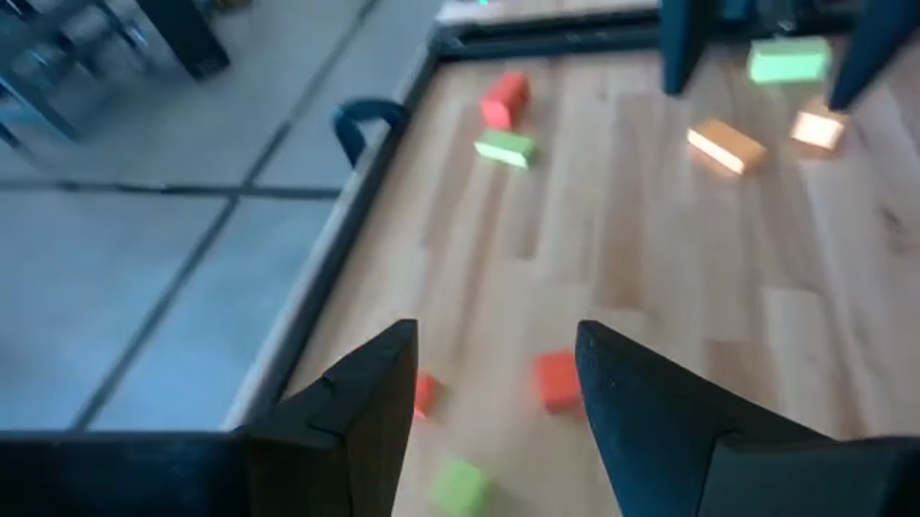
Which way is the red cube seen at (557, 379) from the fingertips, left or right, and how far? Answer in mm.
Just about 54 millimeters to the right.

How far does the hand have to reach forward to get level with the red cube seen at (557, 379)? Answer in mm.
177 millimeters forward.

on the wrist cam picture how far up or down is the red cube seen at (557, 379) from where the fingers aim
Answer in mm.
About 129 millimeters down.

